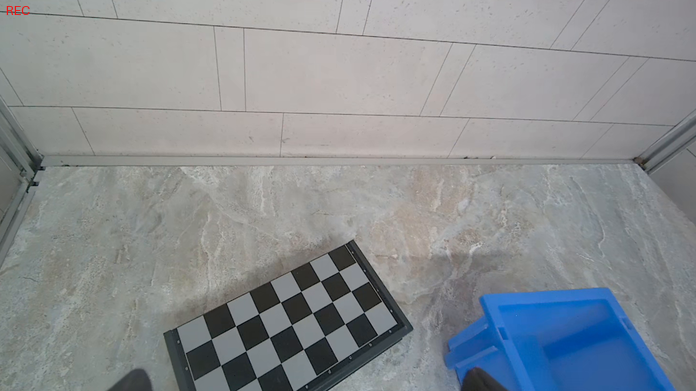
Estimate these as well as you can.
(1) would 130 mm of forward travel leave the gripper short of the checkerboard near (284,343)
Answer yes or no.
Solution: Yes.
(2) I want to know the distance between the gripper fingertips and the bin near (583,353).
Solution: 423 mm.
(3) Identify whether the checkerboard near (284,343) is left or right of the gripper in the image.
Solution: Left.
